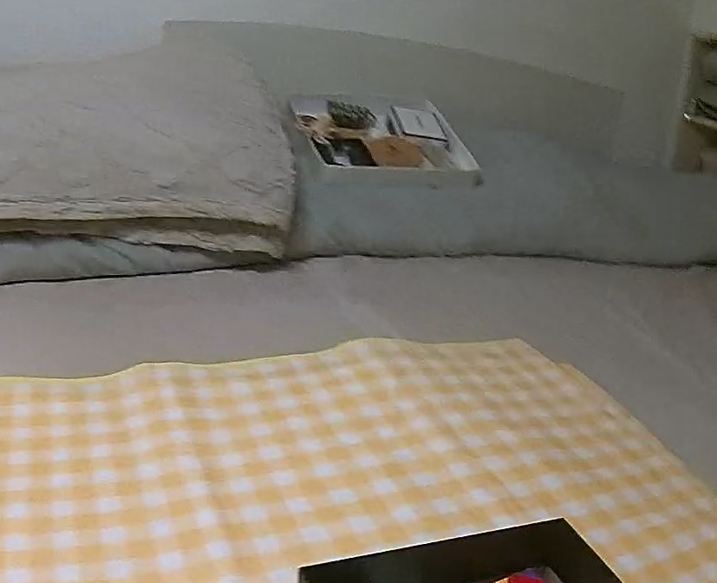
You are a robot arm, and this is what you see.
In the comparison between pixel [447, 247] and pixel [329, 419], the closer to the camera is pixel [329, 419].
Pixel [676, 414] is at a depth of 744 millimetres.
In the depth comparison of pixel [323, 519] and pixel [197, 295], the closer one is pixel [323, 519].
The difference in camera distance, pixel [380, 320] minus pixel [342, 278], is -145 millimetres.
